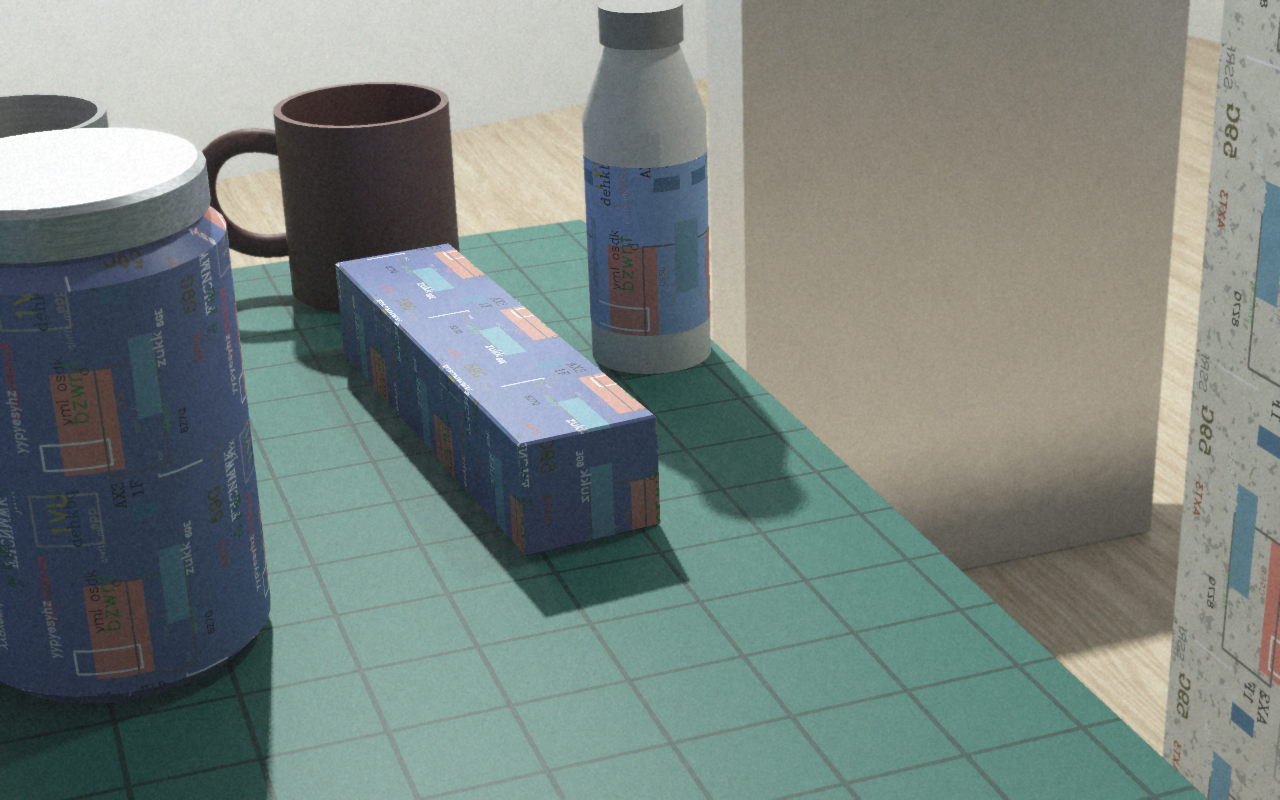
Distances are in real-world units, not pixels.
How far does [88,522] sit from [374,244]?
0.985 ft

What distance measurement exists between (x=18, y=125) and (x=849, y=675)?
0.412 meters

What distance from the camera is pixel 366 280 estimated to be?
0.737 meters

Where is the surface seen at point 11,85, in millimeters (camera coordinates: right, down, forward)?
(-1030, -515, 3331)

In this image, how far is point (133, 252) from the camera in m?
0.505

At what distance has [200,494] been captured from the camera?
0.533 m

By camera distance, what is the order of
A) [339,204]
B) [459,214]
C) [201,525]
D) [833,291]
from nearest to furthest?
[201,525], [339,204], [833,291], [459,214]

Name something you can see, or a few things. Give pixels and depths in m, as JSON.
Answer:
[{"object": "bottle", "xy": [646, 194], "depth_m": 0.718}, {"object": "mug", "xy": [349, 179], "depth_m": 0.791}]

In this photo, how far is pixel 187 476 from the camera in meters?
0.528

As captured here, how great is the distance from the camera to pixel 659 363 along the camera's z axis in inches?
29.30

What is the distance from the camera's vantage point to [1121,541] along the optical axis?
222.9 centimetres

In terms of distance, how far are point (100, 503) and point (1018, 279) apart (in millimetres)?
1636

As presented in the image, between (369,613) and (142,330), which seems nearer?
(142,330)

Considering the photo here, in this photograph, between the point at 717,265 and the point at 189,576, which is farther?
the point at 717,265

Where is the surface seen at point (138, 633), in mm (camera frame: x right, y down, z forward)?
(-132, 61, 534)

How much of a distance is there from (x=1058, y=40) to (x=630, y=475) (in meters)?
1.463

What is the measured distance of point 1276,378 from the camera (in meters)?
1.010

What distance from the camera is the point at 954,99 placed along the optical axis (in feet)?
6.433
